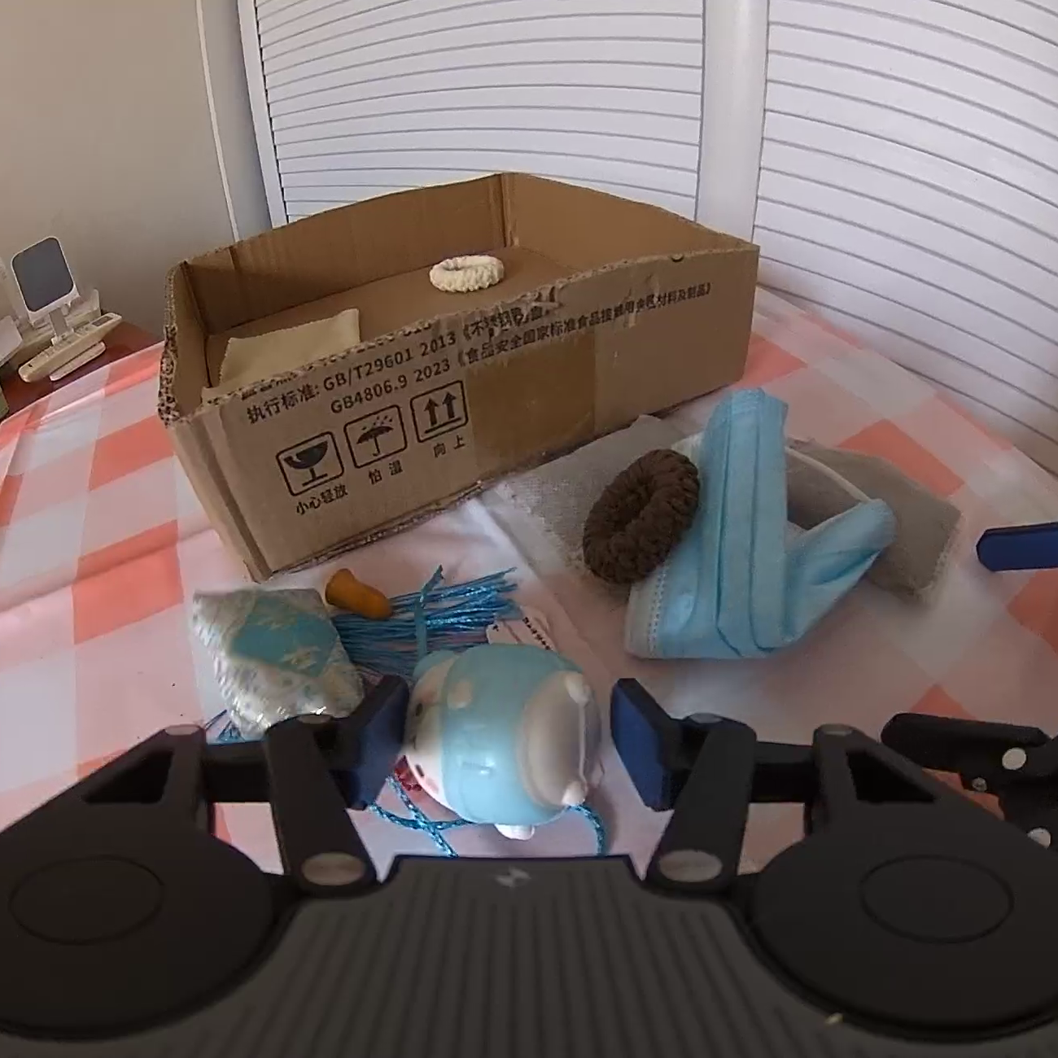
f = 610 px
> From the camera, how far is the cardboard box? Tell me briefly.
Approximately 8.7 inches.
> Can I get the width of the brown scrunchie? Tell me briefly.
roughly 1.9 inches
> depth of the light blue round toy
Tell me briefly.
Approximately 4.7 inches.
